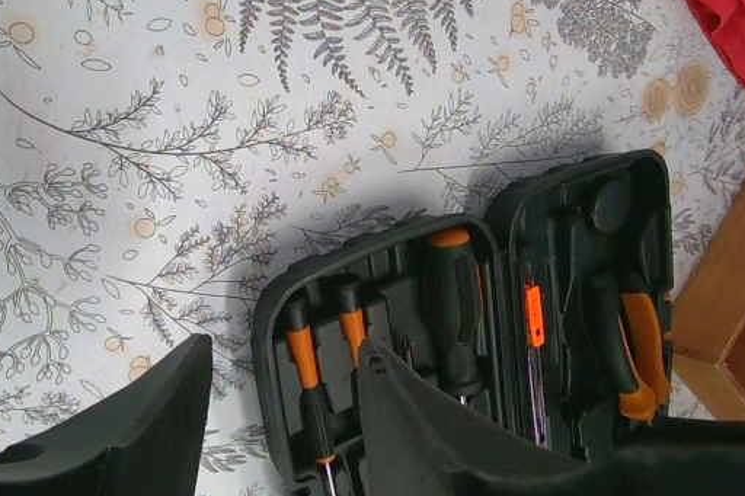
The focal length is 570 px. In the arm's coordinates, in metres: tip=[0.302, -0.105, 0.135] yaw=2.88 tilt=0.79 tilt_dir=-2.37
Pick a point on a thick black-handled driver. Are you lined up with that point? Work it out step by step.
Thick black-handled driver: at (453, 301)
Spot straight below the gripper: (159, 260)
Offset right in the picture ≈ 0.146 m
Offset up in the picture ≈ -0.029 m
Picture right, in the arm's axes = (cos(yaw), sin(yaw)) = (cos(2.88), sin(2.88)) = (-0.966, 0.259)
Picture up, in the arm's axes = (-sin(yaw), cos(yaw)) = (-0.259, -0.966)
Move = offset right × picture right + offset up × picture up = 0.146 × (-0.966, 0.259) + (-0.029) × (-0.259, -0.966) = (-0.134, 0.066) m
Goal = tip + move = (0.302, -0.105) + (-0.134, 0.066) = (0.168, -0.039) m
Length of the move = √((-0.134)² + 0.066²) = 0.149 m
Lined up (within 0.02 m)? 0.149 ≥ 0.02, so no
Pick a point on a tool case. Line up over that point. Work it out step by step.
Tool case: at (572, 239)
Spot straight below the gripper: (159, 260)
Offset right in the picture ≈ 0.251 m
Offset up in the picture ≈ -0.004 m
Picture right, in the arm's axes = (cos(yaw), sin(yaw)) = (cos(2.88), sin(2.88)) = (-0.966, 0.259)
Picture up, in the arm's axes = (-sin(yaw), cos(yaw)) = (-0.259, -0.966)
Move = offset right × picture right + offset up × picture up = 0.251 × (-0.966, 0.259) + (-0.004) × (-0.259, -0.966) = (-0.241, 0.069) m
Goal = tip + move = (0.302, -0.105) + (-0.241, 0.069) = (0.061, -0.036) m
Length of the move = √((-0.241)² + 0.069²) = 0.251 m
Lined up before the move (within 0.02 m)? 0.251 ≥ 0.02, so no
